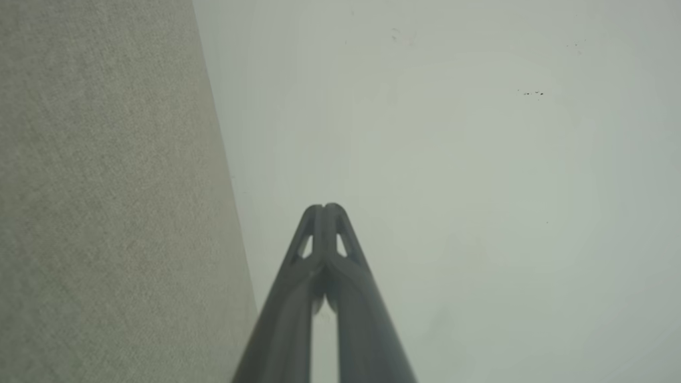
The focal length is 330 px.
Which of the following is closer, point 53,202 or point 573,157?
point 53,202

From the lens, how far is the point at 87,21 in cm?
17.1

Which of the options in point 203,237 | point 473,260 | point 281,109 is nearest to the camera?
point 203,237

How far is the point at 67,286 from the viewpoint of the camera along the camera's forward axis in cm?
16.2

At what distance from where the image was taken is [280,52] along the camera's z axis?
0.527 metres

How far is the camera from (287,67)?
541 millimetres

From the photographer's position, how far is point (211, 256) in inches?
13.21

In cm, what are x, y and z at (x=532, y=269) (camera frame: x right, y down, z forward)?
(43.4, 17.7, 73.8)

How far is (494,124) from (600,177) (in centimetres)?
26.3

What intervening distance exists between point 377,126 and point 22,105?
517mm

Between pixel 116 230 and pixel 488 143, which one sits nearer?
pixel 116 230

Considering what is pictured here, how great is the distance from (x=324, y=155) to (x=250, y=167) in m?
0.149

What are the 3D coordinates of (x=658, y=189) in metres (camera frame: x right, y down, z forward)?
(0.650, -0.003, 0.645)

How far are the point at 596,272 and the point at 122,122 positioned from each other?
0.928 meters

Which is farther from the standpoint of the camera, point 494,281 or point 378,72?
point 494,281

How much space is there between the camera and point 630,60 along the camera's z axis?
0.521m

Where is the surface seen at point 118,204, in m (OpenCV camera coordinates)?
(-0.138, 0.008, 0.197)

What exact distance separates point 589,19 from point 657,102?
8.56 inches

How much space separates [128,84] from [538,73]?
1.925ft

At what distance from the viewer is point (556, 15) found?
1.610ft

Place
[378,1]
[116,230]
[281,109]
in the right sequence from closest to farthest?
[116,230], [378,1], [281,109]

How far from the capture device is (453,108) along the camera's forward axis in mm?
581

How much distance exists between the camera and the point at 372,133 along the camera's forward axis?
0.609m
